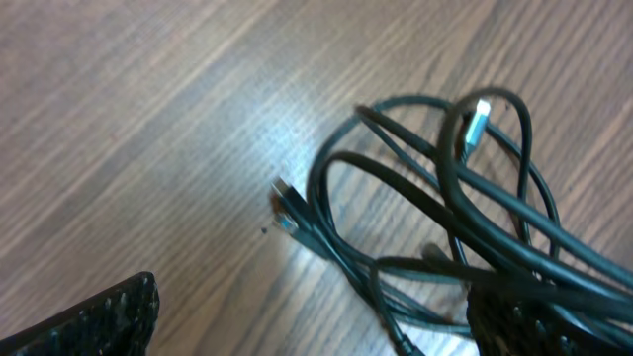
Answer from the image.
Which side of the silver plug at (478,123) do I nudge, right or left, so it ends up farther from the middle of the image?
a. right b. left
Answer: b
From the camera's view, which side of the dark plug at (287,206) faces away from the silver plug at (478,123), right or left, so a sideways reach there won't hit the silver plug at (478,123)?
a. left b. right
Answer: a
Which has less clearance from the photo's top edge, the silver plug at (478,123) or the dark plug at (287,206)?
a. the silver plug b. the dark plug
Answer: a
